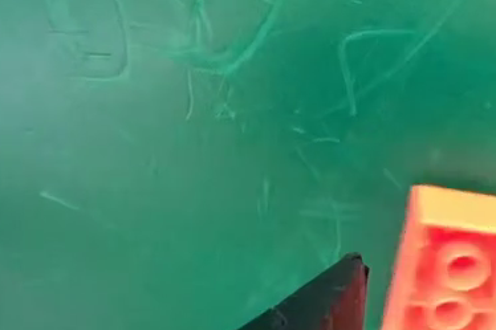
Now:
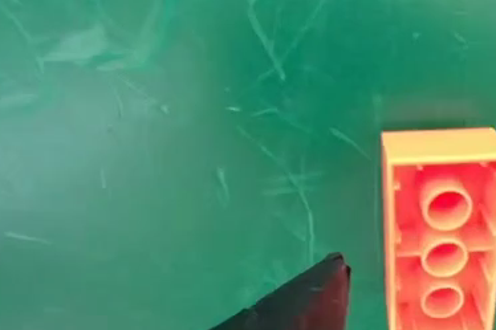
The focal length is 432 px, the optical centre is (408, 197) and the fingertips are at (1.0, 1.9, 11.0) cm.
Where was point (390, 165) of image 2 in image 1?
[422, 224]
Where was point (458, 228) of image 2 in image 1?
[468, 290]
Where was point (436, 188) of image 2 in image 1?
[458, 251]
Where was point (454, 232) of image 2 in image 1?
[464, 293]
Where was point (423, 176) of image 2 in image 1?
[449, 238]
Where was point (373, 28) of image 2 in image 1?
[449, 90]
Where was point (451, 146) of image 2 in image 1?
[483, 216]
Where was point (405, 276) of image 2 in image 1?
[408, 323]
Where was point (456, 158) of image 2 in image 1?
[484, 229]
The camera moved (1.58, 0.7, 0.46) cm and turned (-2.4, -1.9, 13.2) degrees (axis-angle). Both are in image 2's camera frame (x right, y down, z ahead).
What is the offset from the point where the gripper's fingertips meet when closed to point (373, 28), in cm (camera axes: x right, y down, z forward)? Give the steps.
Match in image 1: (449, 90)
Lens distortion: small
Corrected for the turn = (449, 90) rotated by (2.4, 1.9, -13.2) degrees = (436, 62)
Shift in x = 436 − 373 = 63 px
Pixels from centre = 436 − 408 = 28 px
Depth = (focal length × move right − pixels from centre × move ahead) ÷ shift = (432 × 1.58 − 28 × 0.46) ÷ 63 = (682.56 − 12.88) ÷ 63 = 669.68 ÷ 63 = 10.6 cm
Right of the camera = (x − centre x) × depth ÷ focal length = (373 − 408) × 10.6 ÷ 432 = -0.9 cm
Down from the camera = (y − centre y) × depth ÷ focal length = (28 − 197) × 10.6 ÷ 432 = -4.1 cm
Offset = (right, down, depth) − fingertips = (-0.9, -4.1, 10.6) − (1.0, 1.9, 11.0) = (-1.9, -6.0, -0.4) cm
Between the fingers? no
